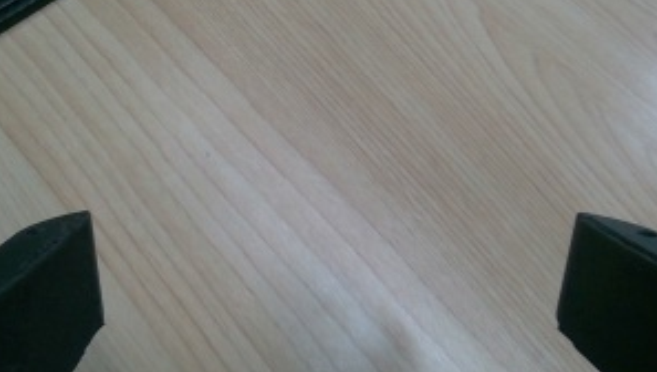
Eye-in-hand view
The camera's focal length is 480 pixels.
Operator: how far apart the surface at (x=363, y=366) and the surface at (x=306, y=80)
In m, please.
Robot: Close to 0.103 m.
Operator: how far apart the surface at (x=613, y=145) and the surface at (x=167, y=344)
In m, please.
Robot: Close to 0.174 m.
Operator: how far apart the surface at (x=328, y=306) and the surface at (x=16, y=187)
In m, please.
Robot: Close to 0.110 m.
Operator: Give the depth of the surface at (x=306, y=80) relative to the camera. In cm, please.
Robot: Around 18.3 cm.
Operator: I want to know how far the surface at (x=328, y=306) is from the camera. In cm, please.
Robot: Estimated at 15.0 cm.
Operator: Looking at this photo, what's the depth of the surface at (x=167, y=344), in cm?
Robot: It's 13.8 cm away.
